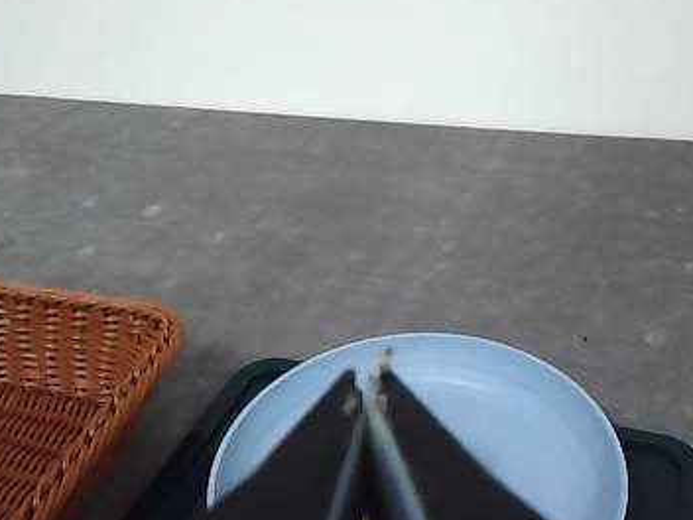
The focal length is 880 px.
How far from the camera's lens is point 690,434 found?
0.47 metres

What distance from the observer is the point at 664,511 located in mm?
425

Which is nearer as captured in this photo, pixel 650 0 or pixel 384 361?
pixel 384 361

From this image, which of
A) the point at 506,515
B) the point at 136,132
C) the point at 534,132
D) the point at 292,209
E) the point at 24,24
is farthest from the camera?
the point at 24,24

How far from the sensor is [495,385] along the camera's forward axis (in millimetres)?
483

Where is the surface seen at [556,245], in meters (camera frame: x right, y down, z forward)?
(0.149, -0.011, 0.629)

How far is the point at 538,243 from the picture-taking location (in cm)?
63.4

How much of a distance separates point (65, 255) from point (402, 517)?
2.077 feet

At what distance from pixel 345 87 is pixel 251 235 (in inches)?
8.74

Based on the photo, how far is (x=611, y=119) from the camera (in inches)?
29.79

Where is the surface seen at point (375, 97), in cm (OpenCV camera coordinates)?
(2.7, -15.3, 82.9)

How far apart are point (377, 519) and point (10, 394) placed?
473mm

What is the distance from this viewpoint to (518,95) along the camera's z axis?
30.56 inches

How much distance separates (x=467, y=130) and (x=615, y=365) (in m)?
0.34

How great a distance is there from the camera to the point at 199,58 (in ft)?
2.88

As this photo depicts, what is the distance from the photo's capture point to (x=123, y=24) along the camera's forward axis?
88.9 centimetres

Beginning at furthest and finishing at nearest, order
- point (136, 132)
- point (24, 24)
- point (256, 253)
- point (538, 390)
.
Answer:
point (24, 24) > point (136, 132) > point (256, 253) > point (538, 390)

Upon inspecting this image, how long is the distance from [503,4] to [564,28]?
0.180 feet

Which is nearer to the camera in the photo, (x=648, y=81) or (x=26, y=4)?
(x=648, y=81)

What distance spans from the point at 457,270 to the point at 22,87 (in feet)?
1.97

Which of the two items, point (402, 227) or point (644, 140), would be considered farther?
point (644, 140)

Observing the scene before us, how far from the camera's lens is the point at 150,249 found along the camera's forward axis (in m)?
0.68

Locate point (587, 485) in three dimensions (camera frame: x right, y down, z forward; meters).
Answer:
(0.114, 0.107, 0.424)
